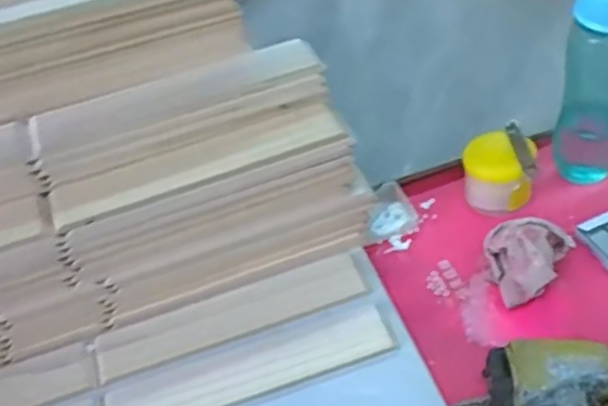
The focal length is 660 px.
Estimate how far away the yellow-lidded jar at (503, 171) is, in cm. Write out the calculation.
Edges: (499, 130), (499, 214)
True size ~ 9.7 cm
Size in pixels = 214 - 130 = 84 px
Depth = focal length * true size / size in pixels = 660 * 9.7 / 84 = 76.2 cm
